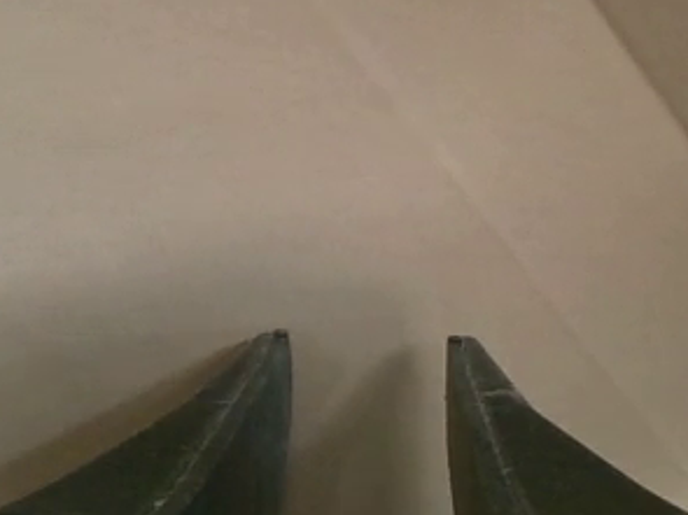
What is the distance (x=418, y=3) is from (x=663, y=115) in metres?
0.069

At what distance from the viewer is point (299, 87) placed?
0.536 feet

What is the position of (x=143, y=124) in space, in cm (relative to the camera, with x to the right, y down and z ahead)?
(-3.2, -2.1, 14.7)

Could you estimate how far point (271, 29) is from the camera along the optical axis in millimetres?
161

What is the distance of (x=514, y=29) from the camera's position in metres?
0.190

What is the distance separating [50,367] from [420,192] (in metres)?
0.075

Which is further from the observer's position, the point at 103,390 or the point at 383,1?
the point at 383,1

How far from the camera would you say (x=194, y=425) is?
4.17 inches

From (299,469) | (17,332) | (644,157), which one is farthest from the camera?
(644,157)

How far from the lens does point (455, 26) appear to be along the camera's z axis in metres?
0.182

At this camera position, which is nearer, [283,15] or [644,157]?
[283,15]

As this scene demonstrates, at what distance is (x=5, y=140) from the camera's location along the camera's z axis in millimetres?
136

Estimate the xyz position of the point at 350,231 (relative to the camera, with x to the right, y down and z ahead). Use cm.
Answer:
(0.1, -0.5, 16.7)

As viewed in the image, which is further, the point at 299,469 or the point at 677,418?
the point at 677,418

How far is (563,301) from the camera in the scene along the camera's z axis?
0.191 m

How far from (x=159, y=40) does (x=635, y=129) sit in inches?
4.33

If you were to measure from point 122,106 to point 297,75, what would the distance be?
3.3 centimetres

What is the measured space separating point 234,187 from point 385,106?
3.6cm

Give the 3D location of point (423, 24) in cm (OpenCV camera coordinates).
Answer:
(1.6, -4.6, 17.8)

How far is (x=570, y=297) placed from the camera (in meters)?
0.192

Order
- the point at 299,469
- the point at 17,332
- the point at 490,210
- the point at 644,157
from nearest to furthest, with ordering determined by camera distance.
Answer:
the point at 17,332, the point at 299,469, the point at 490,210, the point at 644,157

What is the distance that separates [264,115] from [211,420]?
0.068 meters

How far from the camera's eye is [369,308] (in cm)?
16.7
